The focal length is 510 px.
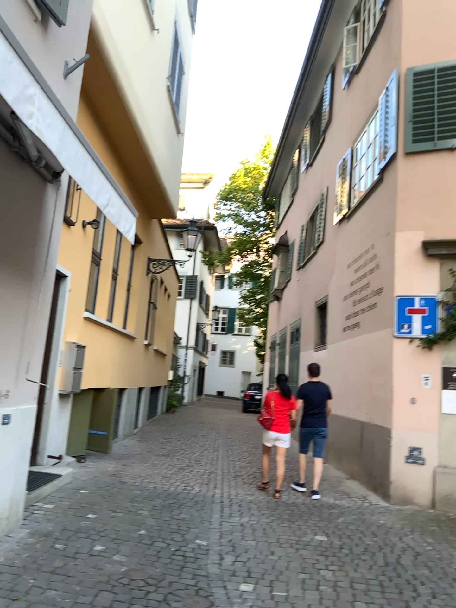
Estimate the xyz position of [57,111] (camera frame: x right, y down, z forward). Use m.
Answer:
(-0.83, -0.91, 2.47)

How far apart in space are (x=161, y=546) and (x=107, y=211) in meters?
2.72

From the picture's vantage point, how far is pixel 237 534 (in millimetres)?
4609

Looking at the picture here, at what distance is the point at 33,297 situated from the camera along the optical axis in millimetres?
4121

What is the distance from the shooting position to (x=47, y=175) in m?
4.28

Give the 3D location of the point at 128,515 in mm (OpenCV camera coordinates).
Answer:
(-934, 2061, 4781)

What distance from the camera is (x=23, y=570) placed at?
3359 mm

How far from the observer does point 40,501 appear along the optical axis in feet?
15.8

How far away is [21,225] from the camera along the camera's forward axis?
3934 millimetres

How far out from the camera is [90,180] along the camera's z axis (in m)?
3.14

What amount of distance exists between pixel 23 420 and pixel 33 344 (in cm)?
63

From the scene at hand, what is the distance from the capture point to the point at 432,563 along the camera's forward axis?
4.38m

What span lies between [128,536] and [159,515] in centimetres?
69

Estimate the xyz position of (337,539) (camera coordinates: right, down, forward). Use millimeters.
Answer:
(1032, 2264, 4738)

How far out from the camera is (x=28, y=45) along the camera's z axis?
393 cm
